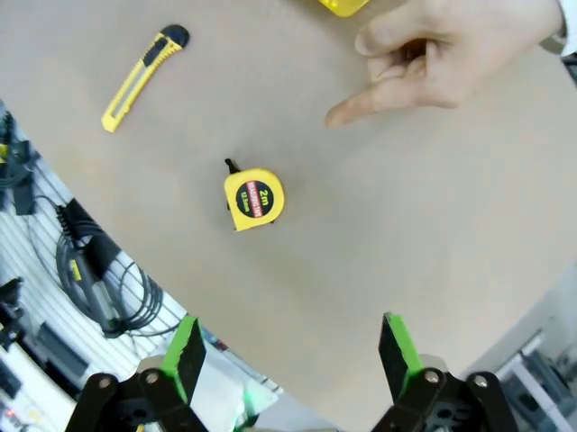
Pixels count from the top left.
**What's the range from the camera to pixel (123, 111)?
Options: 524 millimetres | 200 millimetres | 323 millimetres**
323 millimetres

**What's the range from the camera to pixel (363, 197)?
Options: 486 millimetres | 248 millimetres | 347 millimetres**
347 millimetres

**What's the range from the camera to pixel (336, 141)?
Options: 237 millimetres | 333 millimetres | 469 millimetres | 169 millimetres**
333 millimetres

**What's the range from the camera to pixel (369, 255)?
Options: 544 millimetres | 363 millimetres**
363 millimetres

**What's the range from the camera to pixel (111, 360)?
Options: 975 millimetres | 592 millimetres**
592 millimetres

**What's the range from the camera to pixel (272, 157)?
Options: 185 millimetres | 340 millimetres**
340 millimetres

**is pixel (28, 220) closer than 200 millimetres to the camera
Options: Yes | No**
No

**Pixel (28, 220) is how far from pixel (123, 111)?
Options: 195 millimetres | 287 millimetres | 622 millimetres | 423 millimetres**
423 millimetres

